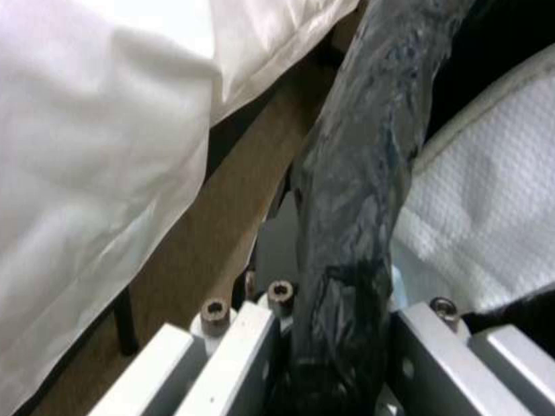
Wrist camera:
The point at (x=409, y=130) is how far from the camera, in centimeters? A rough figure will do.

Approximately 8 cm

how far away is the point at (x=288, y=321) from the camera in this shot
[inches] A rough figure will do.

Approximately 4 in

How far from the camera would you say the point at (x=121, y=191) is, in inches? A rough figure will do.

Approximately 7 in

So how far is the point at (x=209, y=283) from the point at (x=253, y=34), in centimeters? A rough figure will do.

Approximately 45 cm

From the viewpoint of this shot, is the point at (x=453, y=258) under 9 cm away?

No

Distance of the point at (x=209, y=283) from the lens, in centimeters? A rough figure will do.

Approximately 64 cm

